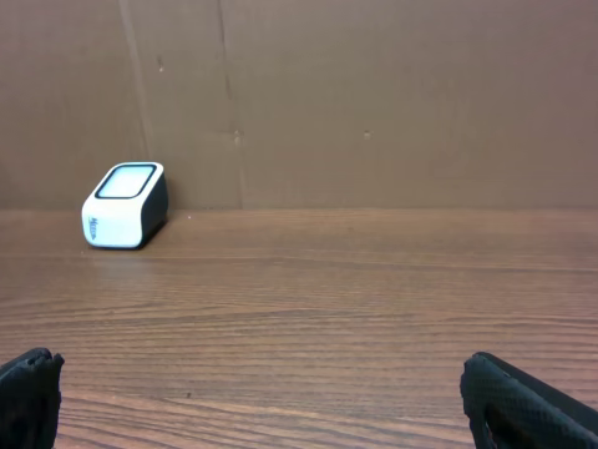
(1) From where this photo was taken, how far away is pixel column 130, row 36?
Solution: 0.560 m.
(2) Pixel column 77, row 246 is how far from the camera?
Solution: 0.557 m.
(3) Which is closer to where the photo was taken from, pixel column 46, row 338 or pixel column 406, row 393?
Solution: Pixel column 406, row 393.
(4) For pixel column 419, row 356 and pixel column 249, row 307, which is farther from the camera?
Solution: Pixel column 249, row 307.
